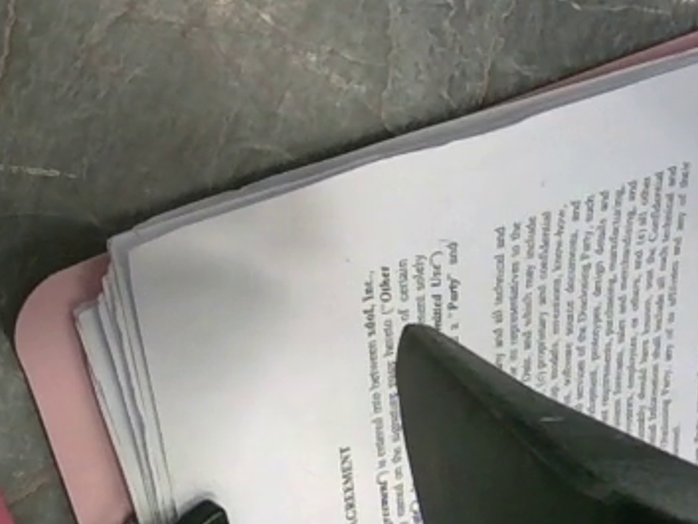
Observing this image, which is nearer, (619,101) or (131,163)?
(131,163)

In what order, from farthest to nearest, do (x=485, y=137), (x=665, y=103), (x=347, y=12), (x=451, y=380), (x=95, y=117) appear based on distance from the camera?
(x=665, y=103)
(x=485, y=137)
(x=347, y=12)
(x=95, y=117)
(x=451, y=380)

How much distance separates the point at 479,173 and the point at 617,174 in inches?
1.62

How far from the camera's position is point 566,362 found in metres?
0.230

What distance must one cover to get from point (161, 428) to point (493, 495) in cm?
8.3

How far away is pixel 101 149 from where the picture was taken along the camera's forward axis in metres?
0.152

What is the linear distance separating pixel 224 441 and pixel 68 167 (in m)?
0.067

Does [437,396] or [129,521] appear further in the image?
[129,521]

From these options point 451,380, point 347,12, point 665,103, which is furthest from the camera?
point 665,103

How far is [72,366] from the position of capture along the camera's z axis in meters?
0.159

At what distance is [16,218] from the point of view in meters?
0.147

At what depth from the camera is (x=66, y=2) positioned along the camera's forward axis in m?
0.140

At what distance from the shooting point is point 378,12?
0.571 ft

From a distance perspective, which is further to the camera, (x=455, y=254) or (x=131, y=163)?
(x=455, y=254)

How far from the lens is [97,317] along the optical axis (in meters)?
0.157

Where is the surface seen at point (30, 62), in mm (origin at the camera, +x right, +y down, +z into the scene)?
(-55, -35, 140)

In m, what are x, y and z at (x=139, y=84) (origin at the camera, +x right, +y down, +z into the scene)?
(-0.038, -0.033, 0.152)

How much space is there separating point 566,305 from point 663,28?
69mm

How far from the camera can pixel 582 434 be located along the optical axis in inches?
4.02

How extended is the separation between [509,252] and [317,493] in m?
0.070

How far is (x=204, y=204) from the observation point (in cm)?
16.4

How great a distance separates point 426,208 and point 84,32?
82mm

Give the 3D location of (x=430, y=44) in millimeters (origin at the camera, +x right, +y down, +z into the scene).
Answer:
(16, -45, 183)
